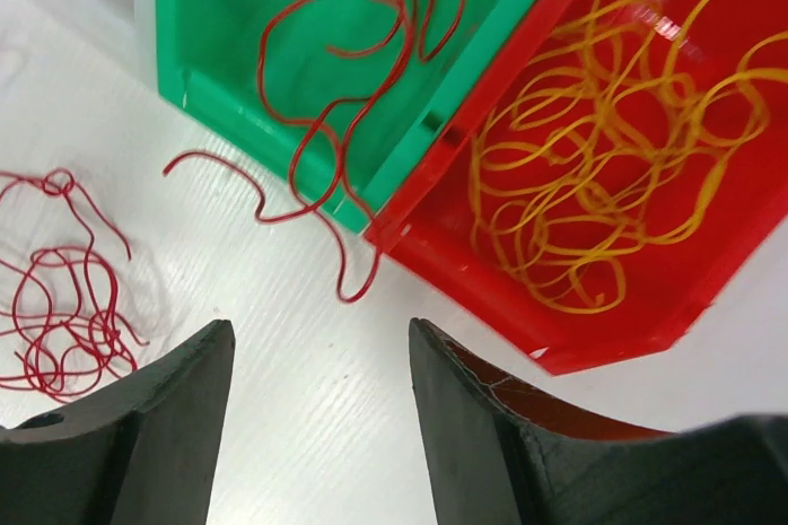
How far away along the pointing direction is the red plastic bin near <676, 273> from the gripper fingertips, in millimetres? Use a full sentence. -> The red plastic bin near <676, 273> lies ahead of the gripper tips, along the gripper axis, by 41 mm.
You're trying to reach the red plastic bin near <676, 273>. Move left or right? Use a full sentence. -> With the gripper as reference, the red plastic bin near <676, 273> sits to the right.
